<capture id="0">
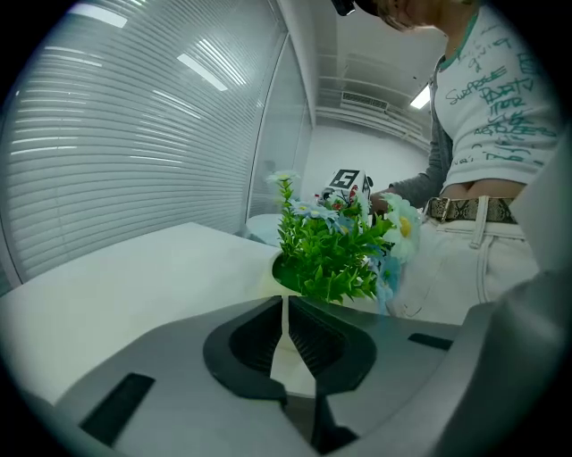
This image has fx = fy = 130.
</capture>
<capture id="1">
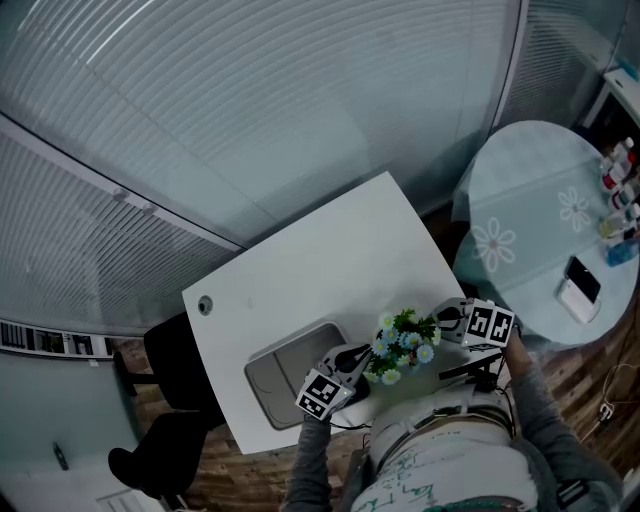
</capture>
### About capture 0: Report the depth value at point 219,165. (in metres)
about 0.585 m

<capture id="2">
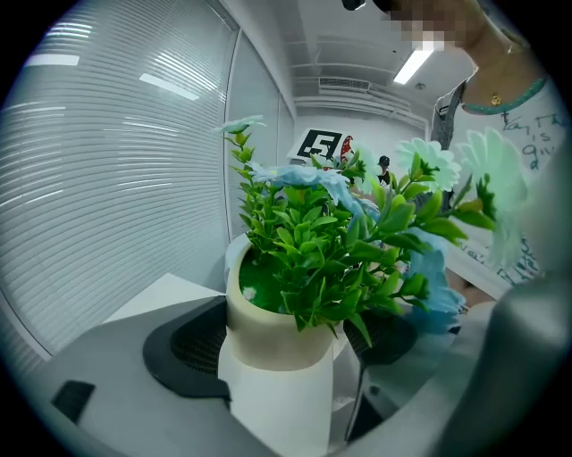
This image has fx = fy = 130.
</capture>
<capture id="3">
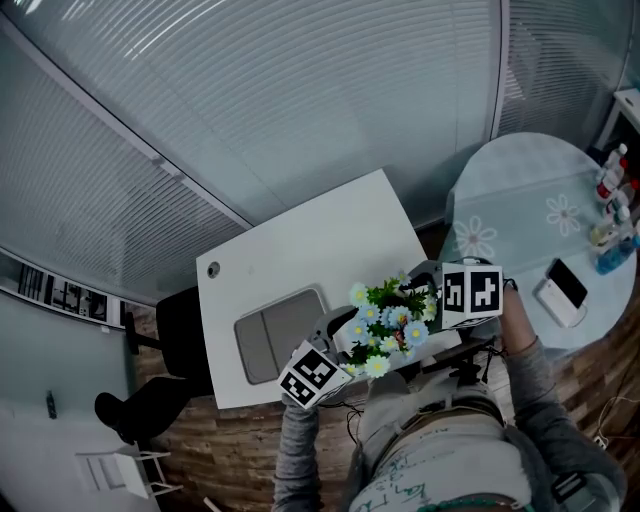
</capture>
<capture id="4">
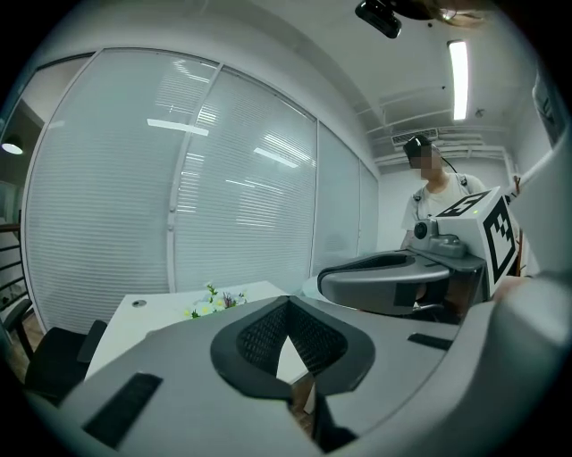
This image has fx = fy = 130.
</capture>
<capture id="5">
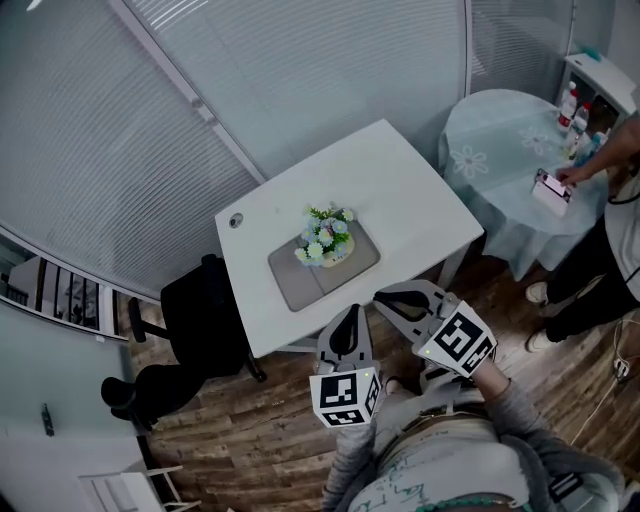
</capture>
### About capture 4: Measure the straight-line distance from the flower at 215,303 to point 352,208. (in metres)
about 1.888 m

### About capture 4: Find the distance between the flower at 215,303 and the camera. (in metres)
about 0.268 m

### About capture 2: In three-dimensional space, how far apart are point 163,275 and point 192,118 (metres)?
about 0.746 m

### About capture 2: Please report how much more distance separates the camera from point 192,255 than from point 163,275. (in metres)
about 0.170 m

